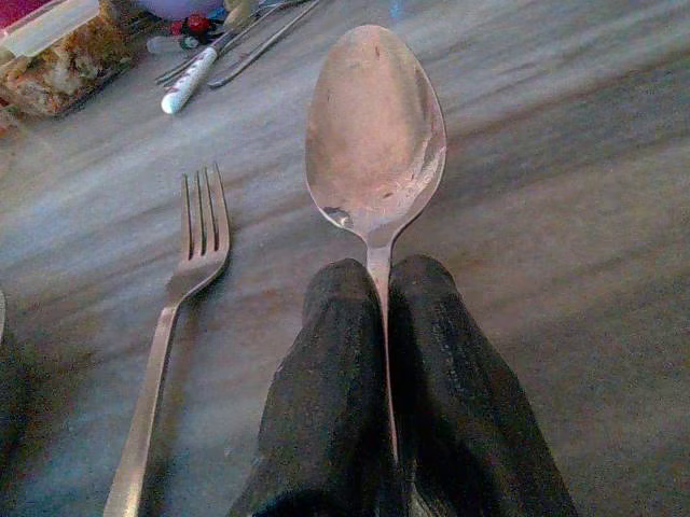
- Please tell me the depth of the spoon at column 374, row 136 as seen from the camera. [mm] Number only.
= 127
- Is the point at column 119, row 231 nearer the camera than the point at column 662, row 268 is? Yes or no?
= no
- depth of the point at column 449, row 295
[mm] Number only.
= 83
